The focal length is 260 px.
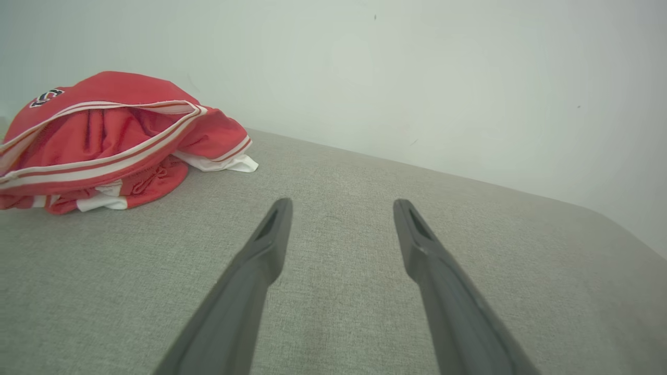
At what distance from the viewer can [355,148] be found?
0.703 meters

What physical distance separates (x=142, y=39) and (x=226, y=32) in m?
0.212

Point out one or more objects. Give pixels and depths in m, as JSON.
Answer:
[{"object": "garment", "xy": [109, 141], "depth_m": 0.231}]

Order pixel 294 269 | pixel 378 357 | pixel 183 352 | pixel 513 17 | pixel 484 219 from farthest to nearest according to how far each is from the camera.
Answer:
pixel 513 17
pixel 484 219
pixel 294 269
pixel 378 357
pixel 183 352

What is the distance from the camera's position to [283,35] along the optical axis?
1.871ft

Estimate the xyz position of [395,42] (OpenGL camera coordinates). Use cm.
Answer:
(14.5, 35.8, -57.0)

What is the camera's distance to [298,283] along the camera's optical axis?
0.729 feet

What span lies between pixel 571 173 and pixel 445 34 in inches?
22.62

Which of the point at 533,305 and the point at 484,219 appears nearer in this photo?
the point at 533,305

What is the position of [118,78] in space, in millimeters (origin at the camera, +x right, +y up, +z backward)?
(-250, 139, -280)

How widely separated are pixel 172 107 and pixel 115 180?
96 mm

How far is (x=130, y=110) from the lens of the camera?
0.853 ft

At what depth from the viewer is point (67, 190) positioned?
0.203 meters

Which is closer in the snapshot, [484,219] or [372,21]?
[484,219]

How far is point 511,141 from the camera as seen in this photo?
681 mm

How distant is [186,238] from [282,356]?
0.139 metres

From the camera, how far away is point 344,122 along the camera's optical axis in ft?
2.196

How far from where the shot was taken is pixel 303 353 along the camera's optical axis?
0.183 metres
